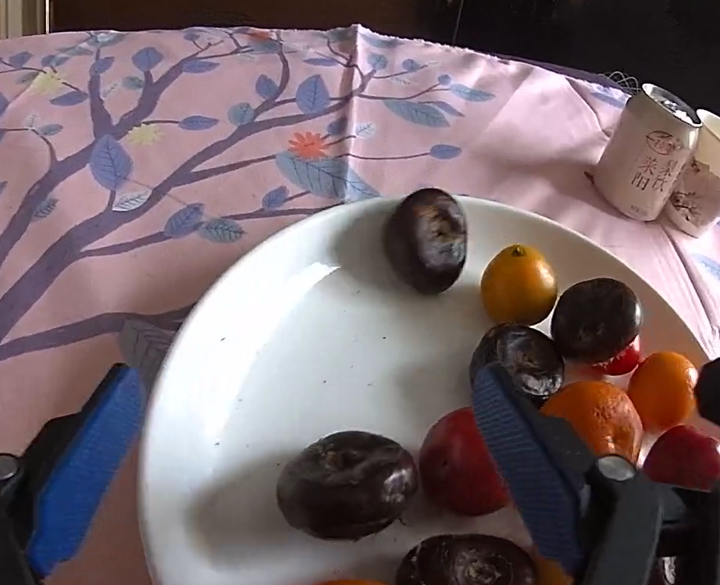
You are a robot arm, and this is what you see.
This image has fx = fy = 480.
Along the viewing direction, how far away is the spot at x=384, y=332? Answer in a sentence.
The spot at x=384, y=332 appears at a camera distance of 209 mm.
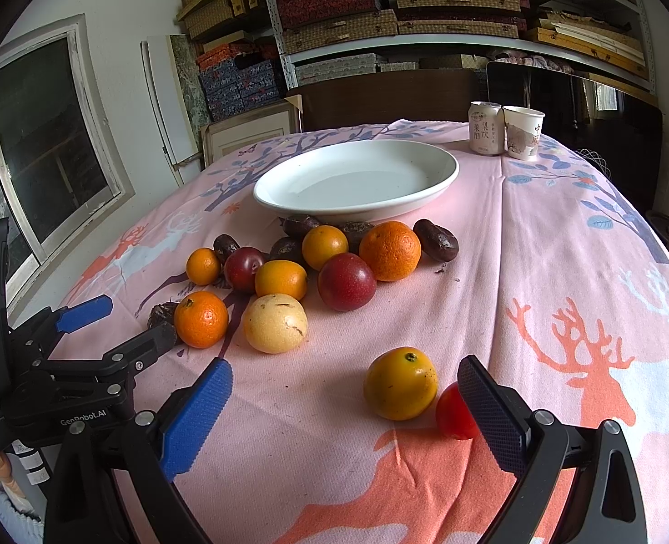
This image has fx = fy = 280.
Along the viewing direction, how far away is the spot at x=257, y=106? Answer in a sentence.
The spot at x=257, y=106 appears at a camera distance of 1339 mm.
